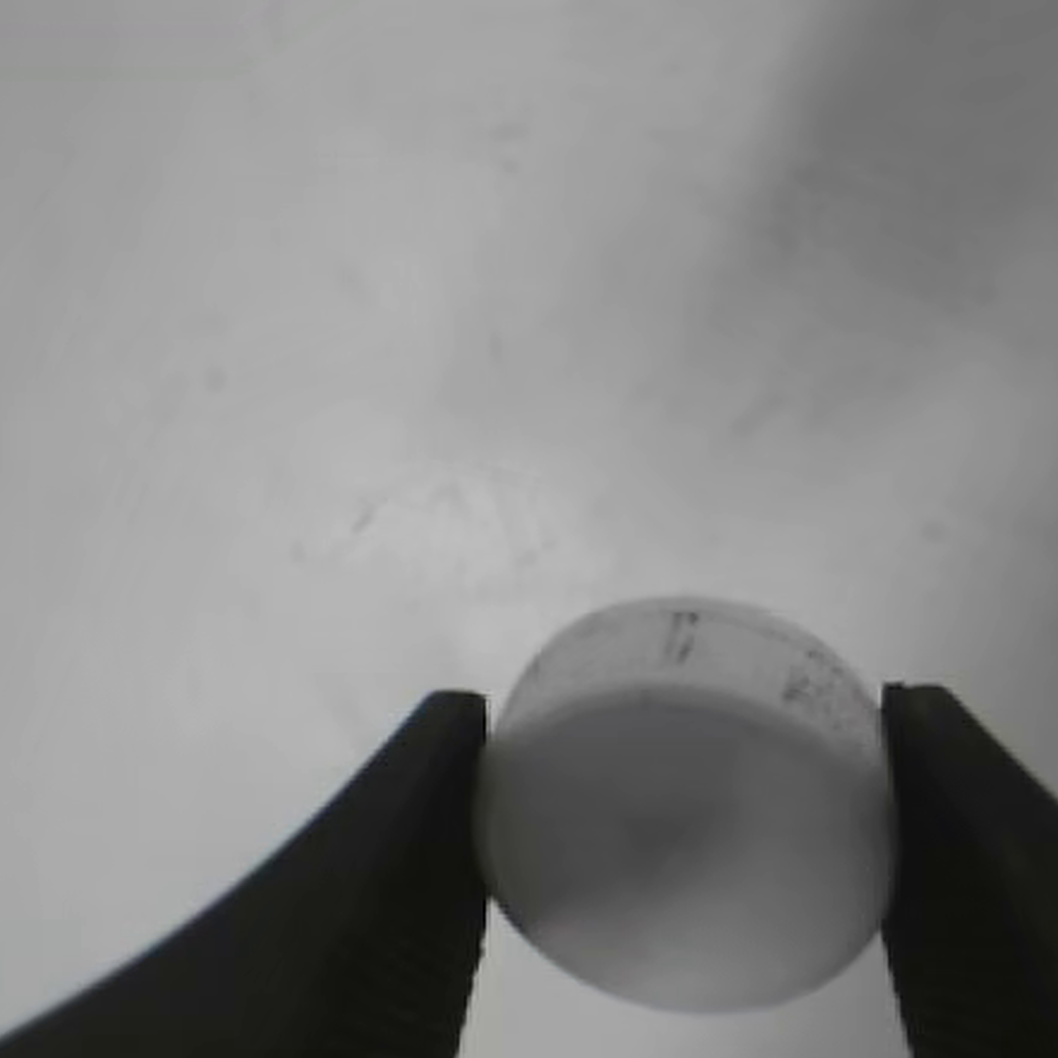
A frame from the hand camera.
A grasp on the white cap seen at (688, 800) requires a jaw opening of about 0.036 meters.
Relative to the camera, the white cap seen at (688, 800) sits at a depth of 0.099 meters.
